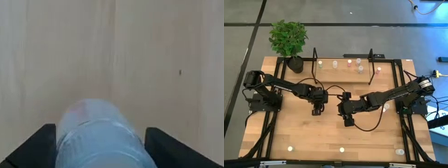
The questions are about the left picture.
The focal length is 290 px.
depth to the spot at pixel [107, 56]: 15.6 cm
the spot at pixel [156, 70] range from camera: 15.9 cm
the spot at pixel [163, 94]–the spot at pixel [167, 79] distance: 0.8 cm
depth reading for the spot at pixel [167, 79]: 16.0 cm
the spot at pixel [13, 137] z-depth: 15.1 cm
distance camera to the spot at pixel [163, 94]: 16.0 cm
